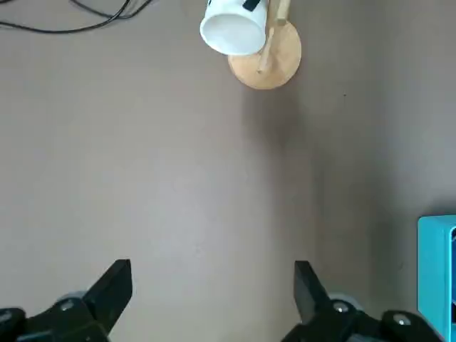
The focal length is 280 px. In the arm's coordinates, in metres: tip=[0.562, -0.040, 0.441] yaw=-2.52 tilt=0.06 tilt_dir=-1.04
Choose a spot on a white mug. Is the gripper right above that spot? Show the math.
White mug: at (233, 24)
Where the gripper would land: (227, 183)
Offset right in the image ~ 0.011 m
Offset up in the image ~ 0.237 m
Image right, in the arm's axes = (cos(yaw), sin(yaw)) = (cos(-2.52), sin(-2.52)) = (-0.813, -0.582)
Image up, in the arm's axes = (-sin(yaw), cos(yaw)) = (0.582, -0.813)
Move = offset right * image right + offset up * image up = 0.011 * (-0.813, -0.582) + 0.237 * (0.582, -0.813) = (0.129, -0.199) m
Target = tip + move = (0.562, -0.040) + (0.129, -0.199) = (0.691, -0.239) m
Distance to move = sqrt(0.129**2 + (-0.199)**2) = 0.237 m
Lined up (within 0.02 m)? 0.237 >= 0.02, so no
